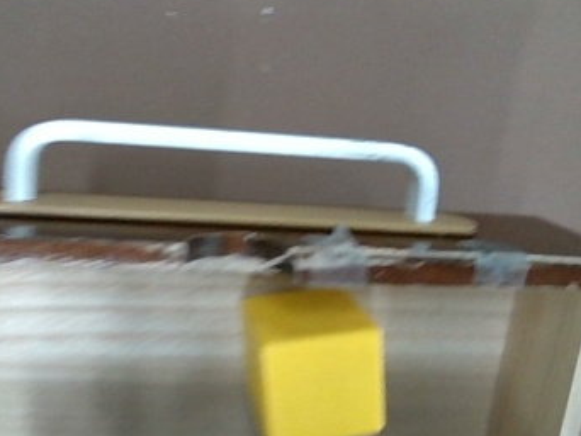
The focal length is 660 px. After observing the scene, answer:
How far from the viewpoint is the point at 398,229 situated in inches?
10.05

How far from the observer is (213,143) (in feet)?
0.78

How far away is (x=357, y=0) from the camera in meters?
0.39

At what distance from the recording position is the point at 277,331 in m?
0.24

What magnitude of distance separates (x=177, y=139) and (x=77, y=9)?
164mm

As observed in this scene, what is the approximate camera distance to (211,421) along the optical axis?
29.6 centimetres

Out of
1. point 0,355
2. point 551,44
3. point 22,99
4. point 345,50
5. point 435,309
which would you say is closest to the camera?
point 0,355

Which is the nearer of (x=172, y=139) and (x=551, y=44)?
(x=172, y=139)

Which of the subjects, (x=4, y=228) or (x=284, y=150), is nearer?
(x=4, y=228)

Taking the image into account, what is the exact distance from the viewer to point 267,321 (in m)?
0.25

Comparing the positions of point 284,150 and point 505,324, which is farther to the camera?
point 505,324

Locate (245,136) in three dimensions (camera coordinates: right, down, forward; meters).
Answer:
(-0.017, -0.030, 0.240)

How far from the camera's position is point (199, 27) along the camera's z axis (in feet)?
1.21

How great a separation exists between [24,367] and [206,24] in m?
0.21

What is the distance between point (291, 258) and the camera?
0.23 metres

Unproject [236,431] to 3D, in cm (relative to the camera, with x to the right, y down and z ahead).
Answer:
(-2.5, 9.8, 30.0)

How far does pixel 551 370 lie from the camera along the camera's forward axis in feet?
1.00

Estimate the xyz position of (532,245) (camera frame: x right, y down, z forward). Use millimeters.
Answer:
(92, 10, 261)

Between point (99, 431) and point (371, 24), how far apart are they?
27.1cm

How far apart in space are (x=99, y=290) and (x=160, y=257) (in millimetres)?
74

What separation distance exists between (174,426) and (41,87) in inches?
7.86

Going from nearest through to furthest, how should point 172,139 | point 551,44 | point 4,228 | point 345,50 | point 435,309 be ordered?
point 4,228 < point 172,139 < point 435,309 < point 345,50 < point 551,44

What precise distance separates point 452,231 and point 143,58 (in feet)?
0.67
